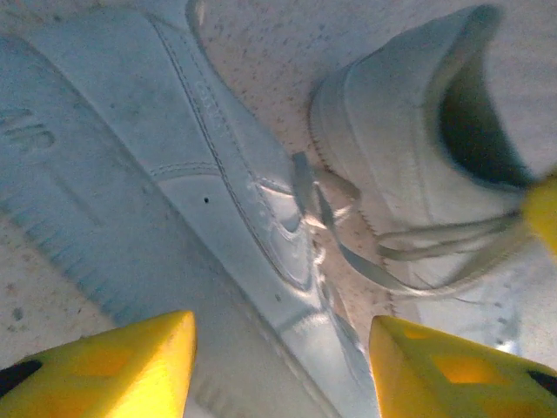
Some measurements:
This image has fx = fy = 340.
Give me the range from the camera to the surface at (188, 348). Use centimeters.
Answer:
Around 8.7 centimeters.
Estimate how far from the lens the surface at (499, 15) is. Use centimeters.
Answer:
Around 16.2 centimeters.
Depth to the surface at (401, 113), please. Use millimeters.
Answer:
Around 177 millimeters.
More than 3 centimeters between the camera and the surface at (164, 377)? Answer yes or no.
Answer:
Yes.
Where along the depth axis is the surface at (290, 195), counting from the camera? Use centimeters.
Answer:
Around 14.3 centimeters.
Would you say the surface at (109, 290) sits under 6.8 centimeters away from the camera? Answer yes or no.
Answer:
No.
